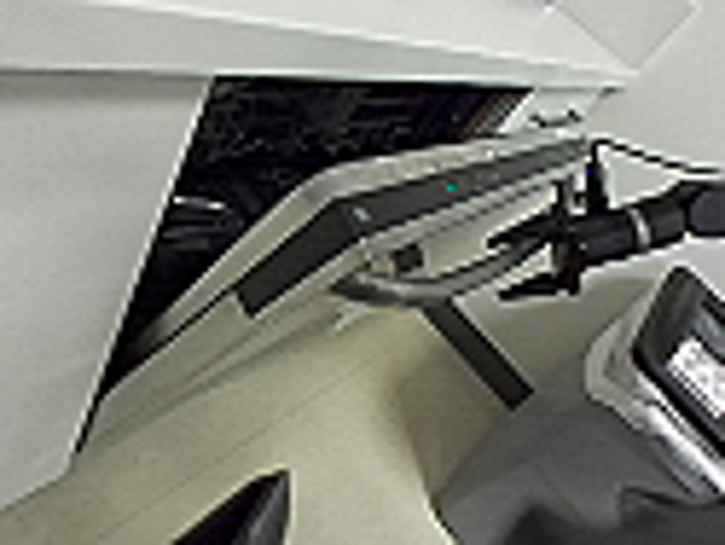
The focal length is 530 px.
Q: does the dishwasher door seen at column 374, row 234 sit closer to the lens than the spot at column 617, row 26 does
Answer yes or no.
A: Yes
Q: What's the range from the camera to the spot at column 664, row 431? (in centimetres)
A: Approx. 77.7 cm
Q: distance camera the spot at column 484, row 489
(in centimetres)
A: Approx. 112.3 cm
Q: How far into the scene is the spot at column 617, row 478, counting from the camera? (in centimetres)
A: Approx. 87.8 cm
Q: please estimate depth for the spot at column 681, row 368
(in centimetres)
A: Approx. 80.6 cm
Q: Determine whether the spot at column 617, row 211 is located at a distance greater than 45 cm from the camera. Answer yes or no.
A: Yes
Q: i need the depth for the spot at column 681, row 60
(in centimetres)
A: Approx. 112.5 cm
